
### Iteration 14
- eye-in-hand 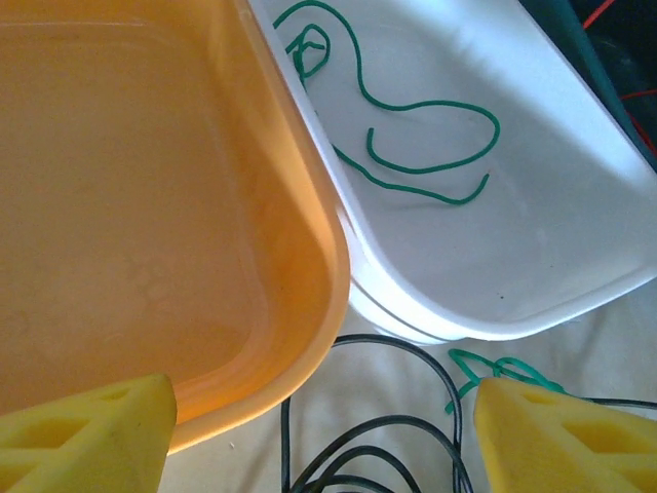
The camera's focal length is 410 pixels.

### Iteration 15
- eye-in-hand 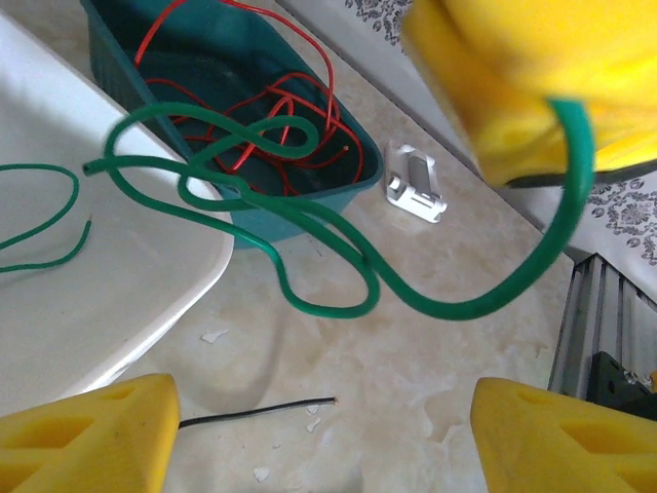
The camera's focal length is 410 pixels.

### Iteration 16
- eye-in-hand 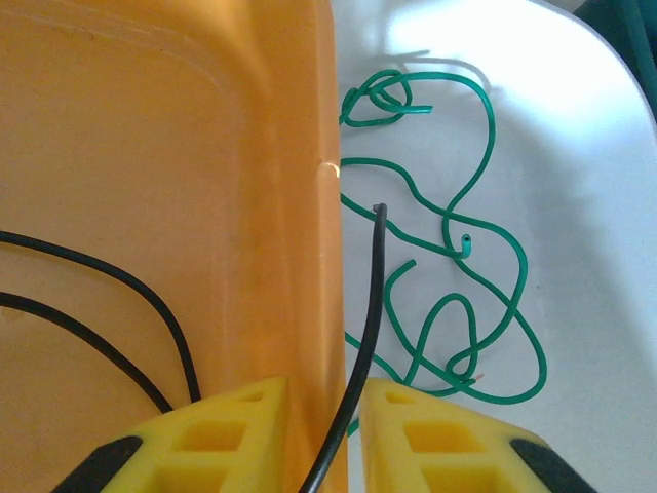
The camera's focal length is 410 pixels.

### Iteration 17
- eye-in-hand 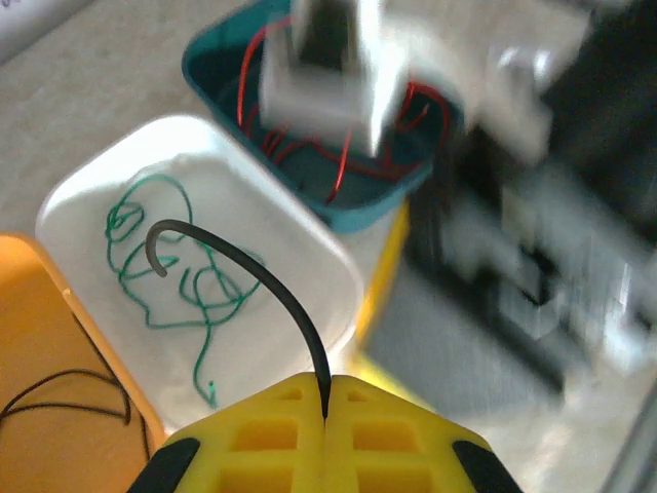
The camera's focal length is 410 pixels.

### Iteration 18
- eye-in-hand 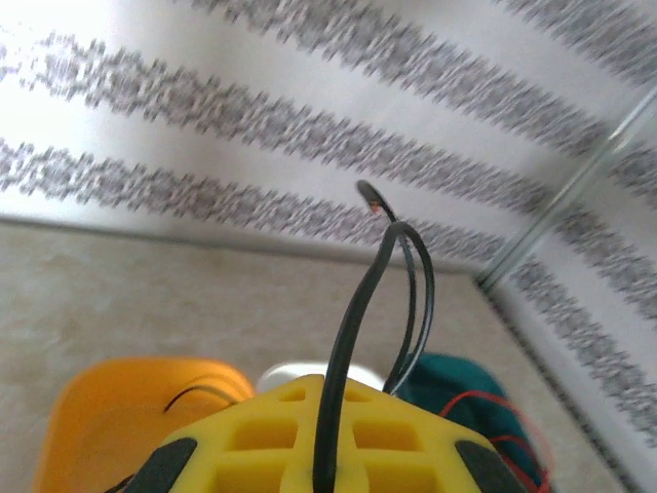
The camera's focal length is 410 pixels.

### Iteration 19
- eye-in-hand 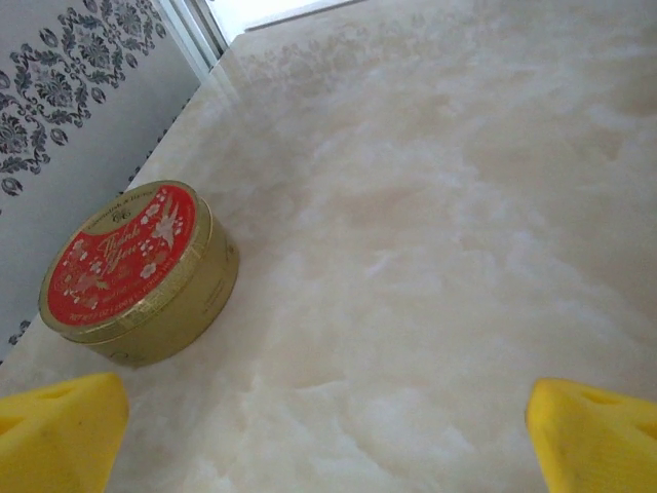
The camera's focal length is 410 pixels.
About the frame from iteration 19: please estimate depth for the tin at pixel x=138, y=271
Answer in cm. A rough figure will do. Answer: 19cm
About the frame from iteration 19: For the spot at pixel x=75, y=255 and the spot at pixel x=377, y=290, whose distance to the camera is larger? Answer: the spot at pixel x=75, y=255
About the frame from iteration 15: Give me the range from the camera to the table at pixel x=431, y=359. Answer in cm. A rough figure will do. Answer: 30cm
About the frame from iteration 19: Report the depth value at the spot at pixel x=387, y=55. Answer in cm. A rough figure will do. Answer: 31cm
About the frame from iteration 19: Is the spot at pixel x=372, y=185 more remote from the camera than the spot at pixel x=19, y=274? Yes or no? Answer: no
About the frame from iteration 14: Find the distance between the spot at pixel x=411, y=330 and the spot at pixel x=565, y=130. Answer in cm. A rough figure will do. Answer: 15cm
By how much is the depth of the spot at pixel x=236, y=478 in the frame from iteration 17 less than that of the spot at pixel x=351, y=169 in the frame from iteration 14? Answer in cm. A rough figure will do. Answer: 17cm
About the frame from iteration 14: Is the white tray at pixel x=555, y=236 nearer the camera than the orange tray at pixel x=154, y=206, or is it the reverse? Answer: the orange tray
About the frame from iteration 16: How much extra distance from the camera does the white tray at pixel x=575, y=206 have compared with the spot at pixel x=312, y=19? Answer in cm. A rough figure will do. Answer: 9cm
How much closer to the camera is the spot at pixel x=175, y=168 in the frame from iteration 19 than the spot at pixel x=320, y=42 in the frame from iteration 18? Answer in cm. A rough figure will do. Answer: 15cm
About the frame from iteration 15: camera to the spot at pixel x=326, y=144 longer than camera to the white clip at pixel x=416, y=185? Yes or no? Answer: no
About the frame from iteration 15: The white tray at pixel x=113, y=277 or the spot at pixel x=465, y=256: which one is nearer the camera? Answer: the white tray at pixel x=113, y=277
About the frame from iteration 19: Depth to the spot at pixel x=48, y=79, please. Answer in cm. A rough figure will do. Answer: 33cm
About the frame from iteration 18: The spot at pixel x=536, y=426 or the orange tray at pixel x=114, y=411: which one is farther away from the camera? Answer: the spot at pixel x=536, y=426
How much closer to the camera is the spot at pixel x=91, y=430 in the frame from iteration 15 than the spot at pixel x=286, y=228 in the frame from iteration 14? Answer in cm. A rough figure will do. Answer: 10cm
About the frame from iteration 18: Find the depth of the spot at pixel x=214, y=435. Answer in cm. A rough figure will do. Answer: 7cm
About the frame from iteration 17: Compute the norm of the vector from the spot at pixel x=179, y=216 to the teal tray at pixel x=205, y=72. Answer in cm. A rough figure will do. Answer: 14cm
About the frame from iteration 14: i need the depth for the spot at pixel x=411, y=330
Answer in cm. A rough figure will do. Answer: 16cm
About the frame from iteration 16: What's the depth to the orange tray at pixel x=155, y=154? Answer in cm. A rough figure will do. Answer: 15cm
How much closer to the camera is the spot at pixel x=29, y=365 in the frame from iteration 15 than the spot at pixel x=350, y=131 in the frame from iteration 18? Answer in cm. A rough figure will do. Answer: 38cm
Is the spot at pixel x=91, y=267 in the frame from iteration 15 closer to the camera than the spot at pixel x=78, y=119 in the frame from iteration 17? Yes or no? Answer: yes
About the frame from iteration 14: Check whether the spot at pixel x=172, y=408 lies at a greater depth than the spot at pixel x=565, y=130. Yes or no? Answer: no
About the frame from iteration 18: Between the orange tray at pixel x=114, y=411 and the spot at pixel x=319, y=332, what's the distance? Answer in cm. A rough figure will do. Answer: 27cm
